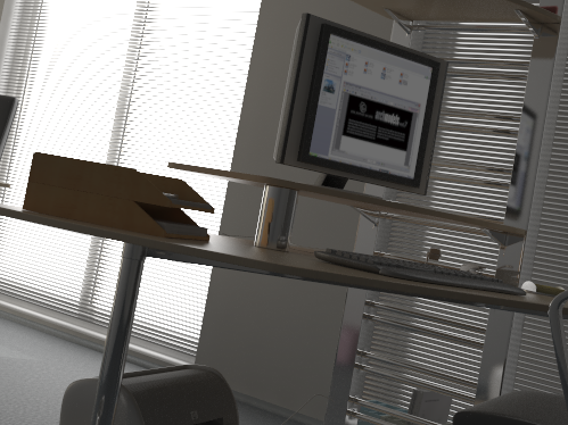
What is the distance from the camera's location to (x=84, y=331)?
514 cm

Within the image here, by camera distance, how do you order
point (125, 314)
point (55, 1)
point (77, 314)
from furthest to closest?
point (55, 1)
point (77, 314)
point (125, 314)

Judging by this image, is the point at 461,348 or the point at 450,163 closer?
the point at 450,163

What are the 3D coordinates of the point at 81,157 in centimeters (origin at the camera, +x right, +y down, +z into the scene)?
(-111, -30, 551)

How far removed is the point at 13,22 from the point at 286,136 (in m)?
3.88

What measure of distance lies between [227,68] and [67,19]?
1293 millimetres

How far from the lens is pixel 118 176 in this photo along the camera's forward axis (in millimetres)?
1898

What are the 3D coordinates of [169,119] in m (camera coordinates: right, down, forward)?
(-0.59, -0.47, 5.12)

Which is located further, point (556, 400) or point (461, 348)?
point (461, 348)

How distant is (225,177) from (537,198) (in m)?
0.92

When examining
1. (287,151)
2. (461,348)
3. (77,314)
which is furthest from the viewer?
(77,314)

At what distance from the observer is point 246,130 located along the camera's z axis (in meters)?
4.54

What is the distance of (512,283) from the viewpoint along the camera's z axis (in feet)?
9.01

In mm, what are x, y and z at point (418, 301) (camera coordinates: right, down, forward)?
(521, 344, 3978)

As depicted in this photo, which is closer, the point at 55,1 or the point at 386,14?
the point at 386,14

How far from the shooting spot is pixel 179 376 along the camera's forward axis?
2172 mm

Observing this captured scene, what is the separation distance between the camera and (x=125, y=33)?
5260 millimetres

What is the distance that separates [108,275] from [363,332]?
8.19 feet

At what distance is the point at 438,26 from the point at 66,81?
303 centimetres

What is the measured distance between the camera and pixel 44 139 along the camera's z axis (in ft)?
18.2

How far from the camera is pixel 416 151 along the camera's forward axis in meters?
2.71

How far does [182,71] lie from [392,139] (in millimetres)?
2504

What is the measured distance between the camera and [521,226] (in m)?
2.75
